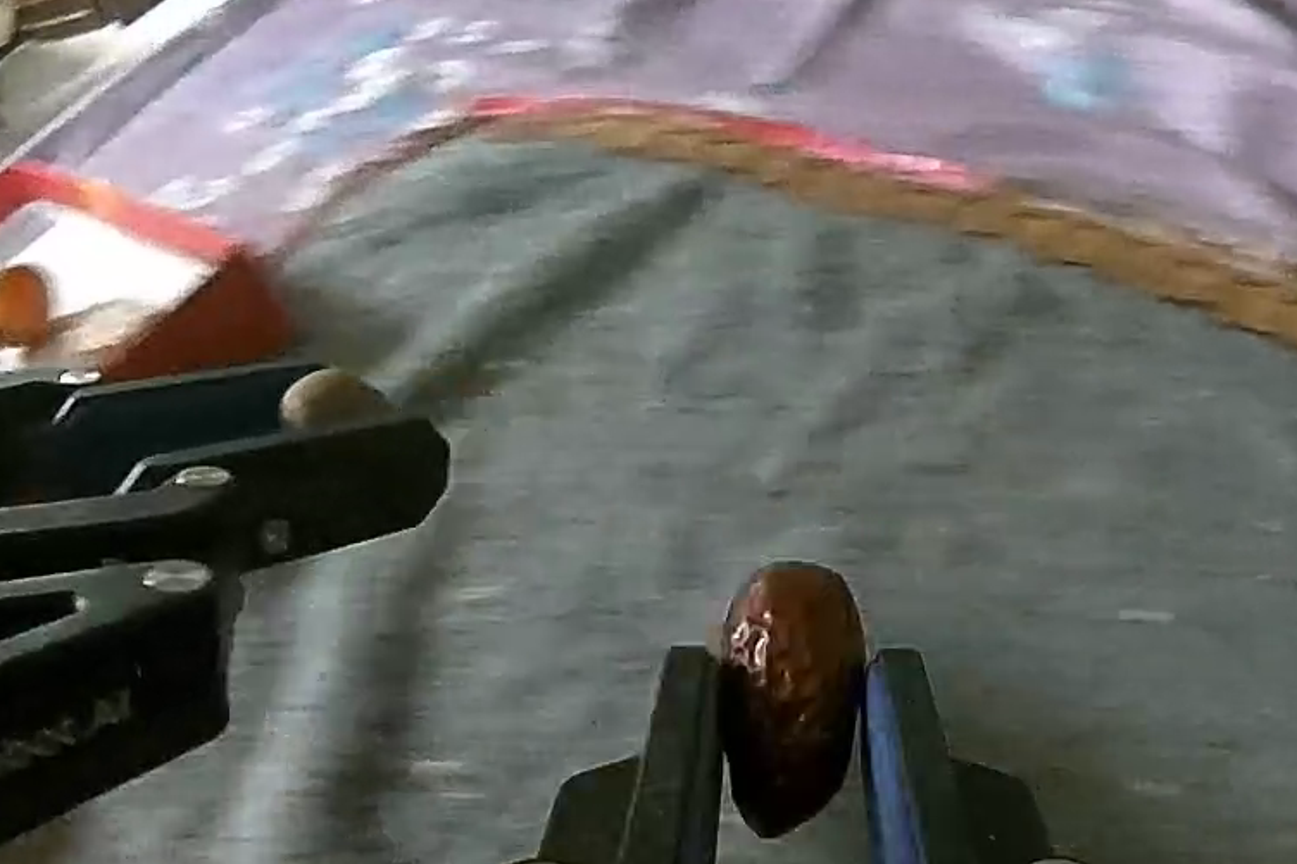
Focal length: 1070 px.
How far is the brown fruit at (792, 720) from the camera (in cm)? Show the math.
Actual size ≈ 3.1 cm
Edges: (792, 563), (792, 828)
Size in pixels = 828 − 563 = 265 px
Distance = focal length × actual size / size in pixels = 1070 × 3.1 / 265 = 12.5 cm
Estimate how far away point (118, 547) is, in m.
0.104
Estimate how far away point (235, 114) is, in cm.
40.6
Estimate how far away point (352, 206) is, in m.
0.307
